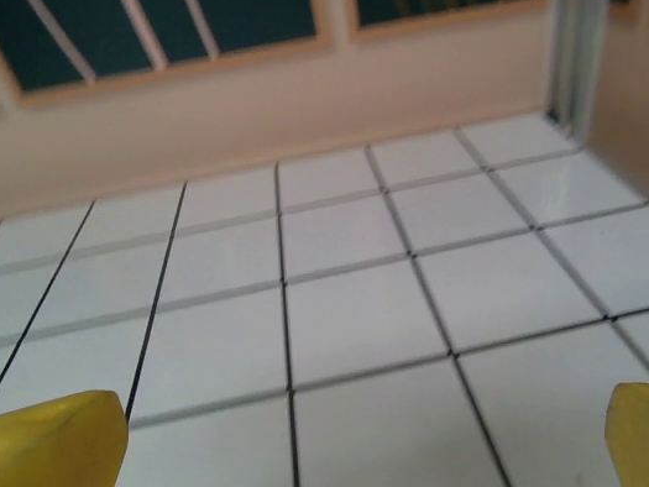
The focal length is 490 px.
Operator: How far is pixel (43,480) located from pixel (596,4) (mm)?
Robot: 578 mm.
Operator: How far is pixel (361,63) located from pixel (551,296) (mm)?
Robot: 330 mm.
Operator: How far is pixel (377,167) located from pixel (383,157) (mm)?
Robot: 21 mm.
